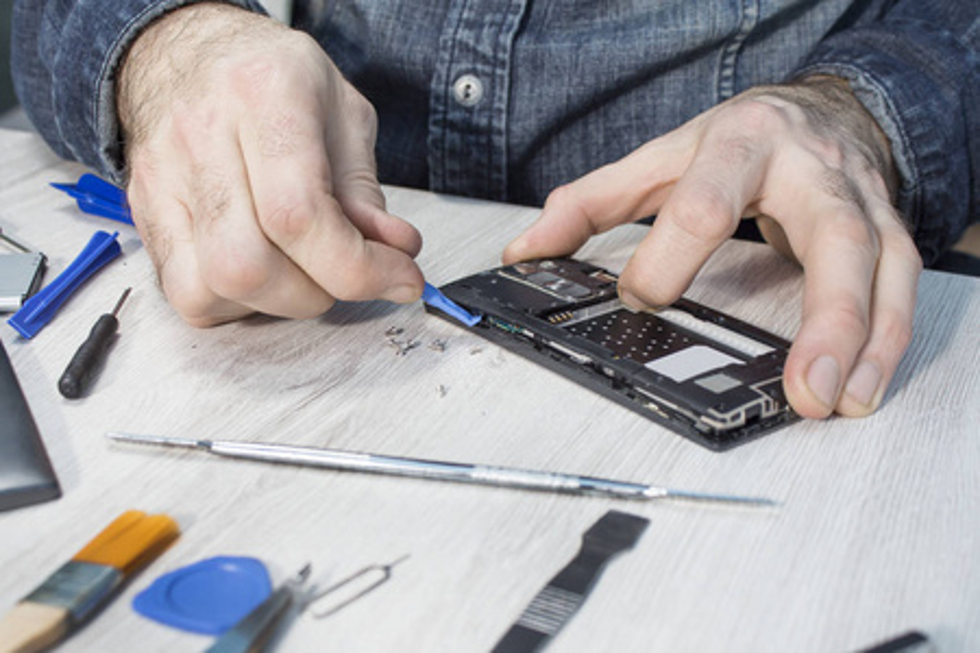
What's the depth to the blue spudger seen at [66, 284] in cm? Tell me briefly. 46.8 centimeters.
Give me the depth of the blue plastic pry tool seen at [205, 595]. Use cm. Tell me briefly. I'd estimate 32.8 centimeters.
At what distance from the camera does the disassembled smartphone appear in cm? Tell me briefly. 41.3 centimeters or so.
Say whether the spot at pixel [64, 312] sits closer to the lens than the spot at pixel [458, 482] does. nope
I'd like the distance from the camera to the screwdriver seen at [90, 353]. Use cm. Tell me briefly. It's 41.9 centimeters away.
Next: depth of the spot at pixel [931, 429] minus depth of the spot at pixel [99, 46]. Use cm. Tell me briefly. Roughly -12.6 centimeters.
